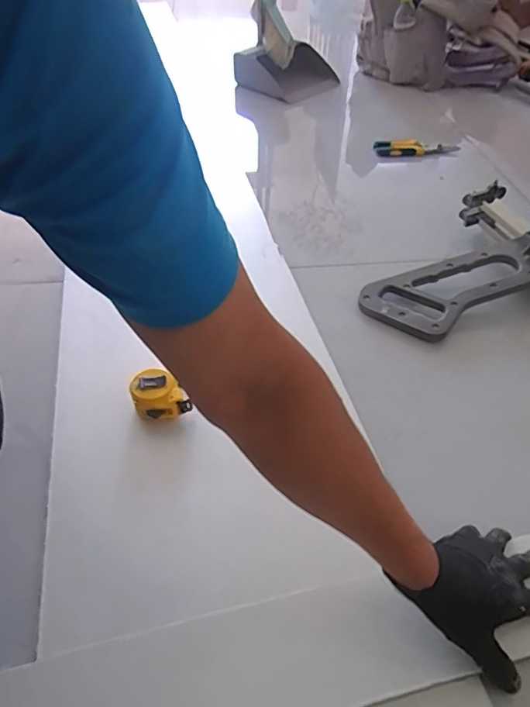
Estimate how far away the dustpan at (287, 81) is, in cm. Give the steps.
Edges: (234, 80), (331, 67)
Actual size ≈ 29.7 cm
Size in pixels = sqrt((331 - 234)^2 + (80 - 67)^2) = 98 px
Focal length ≈ 490 px
Depth = focal length * actual size / size in pixels = 490 * 29.7 / 98 = 148.5 cm
